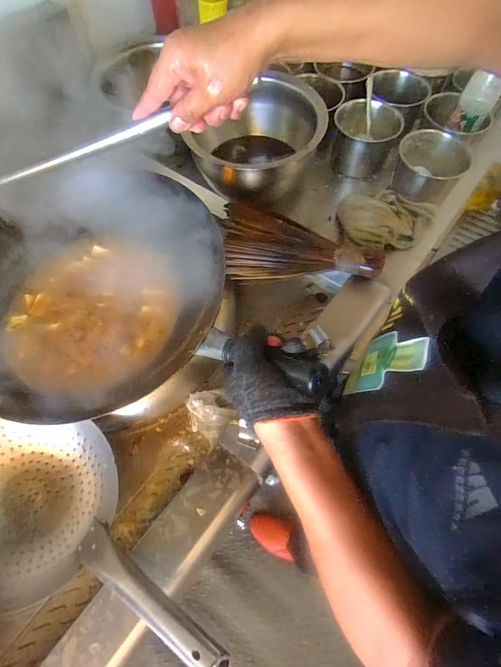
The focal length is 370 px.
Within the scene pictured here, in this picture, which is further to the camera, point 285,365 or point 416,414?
point 285,365

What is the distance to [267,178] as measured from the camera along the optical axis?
66.8 centimetres

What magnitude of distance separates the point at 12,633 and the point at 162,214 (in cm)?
58.8

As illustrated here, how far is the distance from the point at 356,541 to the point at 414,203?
0.677m

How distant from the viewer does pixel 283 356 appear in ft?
1.141

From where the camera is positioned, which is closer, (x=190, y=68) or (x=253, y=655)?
(x=190, y=68)

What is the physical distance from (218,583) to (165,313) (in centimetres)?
100.3

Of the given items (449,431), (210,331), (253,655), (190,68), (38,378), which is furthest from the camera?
(253,655)

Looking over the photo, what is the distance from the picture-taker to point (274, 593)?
1138 millimetres

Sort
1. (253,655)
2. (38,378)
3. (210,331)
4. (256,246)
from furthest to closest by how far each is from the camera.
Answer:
(253,655) → (256,246) → (38,378) → (210,331)

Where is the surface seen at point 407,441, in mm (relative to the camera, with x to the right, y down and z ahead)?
(121, 83, 283)

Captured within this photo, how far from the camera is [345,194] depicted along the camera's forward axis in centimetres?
80.4

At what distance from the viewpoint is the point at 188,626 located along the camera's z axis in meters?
0.380

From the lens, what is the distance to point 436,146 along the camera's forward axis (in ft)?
2.531

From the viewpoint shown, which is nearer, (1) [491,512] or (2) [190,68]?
(1) [491,512]

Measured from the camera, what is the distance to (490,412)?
227 millimetres

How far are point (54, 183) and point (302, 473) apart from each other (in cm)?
44.5

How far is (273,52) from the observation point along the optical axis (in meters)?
0.333

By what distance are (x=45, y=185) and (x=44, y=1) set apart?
20.53 inches

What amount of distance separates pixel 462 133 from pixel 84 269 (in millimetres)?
786

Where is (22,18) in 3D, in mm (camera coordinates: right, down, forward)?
(-424, -586, 686)

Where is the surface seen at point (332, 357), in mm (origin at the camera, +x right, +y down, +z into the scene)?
(132, 38, 596)

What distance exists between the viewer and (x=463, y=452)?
0.238 metres
